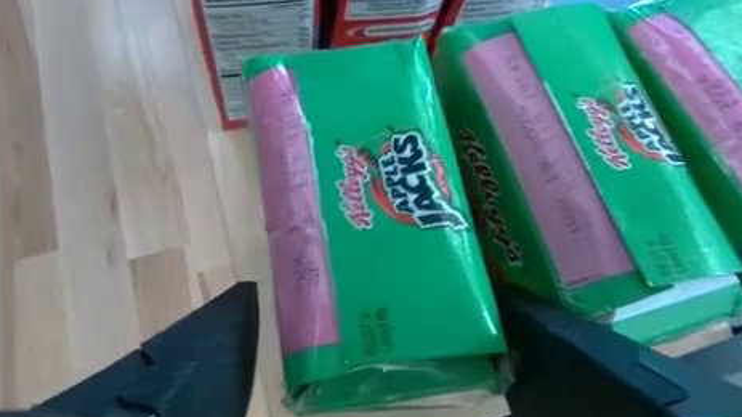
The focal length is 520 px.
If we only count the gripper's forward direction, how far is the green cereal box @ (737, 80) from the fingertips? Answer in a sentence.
Along the tool axis, the green cereal box @ (737, 80) sits beyond the tool tip by 21 mm.
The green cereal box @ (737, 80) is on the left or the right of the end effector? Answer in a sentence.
Measured against the claw, the green cereal box @ (737, 80) lies right.
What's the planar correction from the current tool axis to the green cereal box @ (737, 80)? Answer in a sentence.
In the end effector's frame, pointing the fingers straight at the green cereal box @ (737, 80) calls for a shift of 80 mm to the right and 43 mm up.
